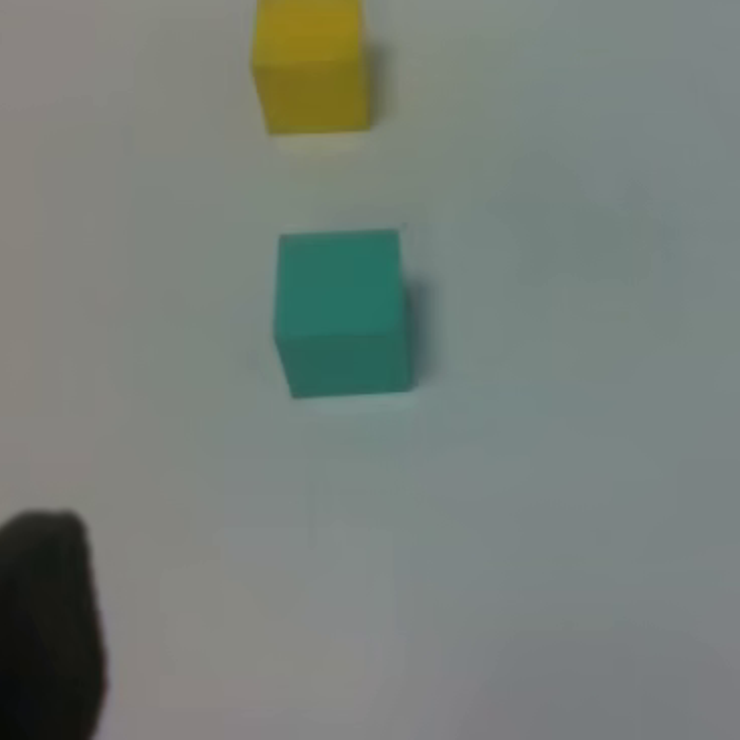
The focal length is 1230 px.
What is the distance that the fingertips are from the yellow cube at 310,37?
A. 1.683 m
B. 0.358 m
C. 0.776 m
Answer: B.
Are the gripper fingertips closer than 0.14 m to the teal cube at 342,334?
A. No
B. Yes
Answer: A.
